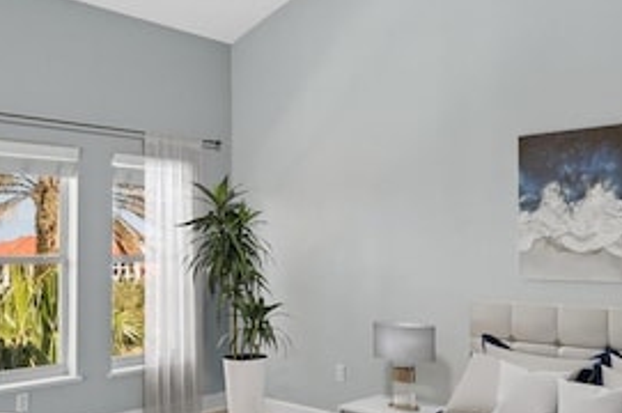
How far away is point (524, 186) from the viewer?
429 cm

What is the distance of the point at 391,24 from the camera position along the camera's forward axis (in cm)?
517

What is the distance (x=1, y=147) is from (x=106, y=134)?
76cm

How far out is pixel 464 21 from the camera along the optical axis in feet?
15.4

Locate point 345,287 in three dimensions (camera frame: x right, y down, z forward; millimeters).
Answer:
(285, 647, 5446)

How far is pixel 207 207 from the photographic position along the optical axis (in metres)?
6.21

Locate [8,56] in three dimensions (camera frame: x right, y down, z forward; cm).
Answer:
(-209, -103, 522)

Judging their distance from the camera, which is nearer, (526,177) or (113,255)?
(526,177)

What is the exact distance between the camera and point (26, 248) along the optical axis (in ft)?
17.8

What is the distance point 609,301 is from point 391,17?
2.58m

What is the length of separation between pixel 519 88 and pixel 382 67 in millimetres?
1184

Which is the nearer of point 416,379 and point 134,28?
point 416,379

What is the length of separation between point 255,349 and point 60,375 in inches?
58.2

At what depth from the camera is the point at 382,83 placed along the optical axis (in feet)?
17.2

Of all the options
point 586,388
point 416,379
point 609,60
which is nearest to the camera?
point 586,388

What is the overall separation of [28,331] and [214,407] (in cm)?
173

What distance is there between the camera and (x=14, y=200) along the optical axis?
17.7 feet

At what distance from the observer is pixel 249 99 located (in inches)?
249

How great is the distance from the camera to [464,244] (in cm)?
466

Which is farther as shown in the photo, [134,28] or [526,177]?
[134,28]

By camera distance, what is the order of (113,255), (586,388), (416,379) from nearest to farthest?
1. (586,388)
2. (416,379)
3. (113,255)

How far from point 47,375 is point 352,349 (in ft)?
7.56

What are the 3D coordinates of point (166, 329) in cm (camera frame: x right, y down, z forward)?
(-116, 102, 581)
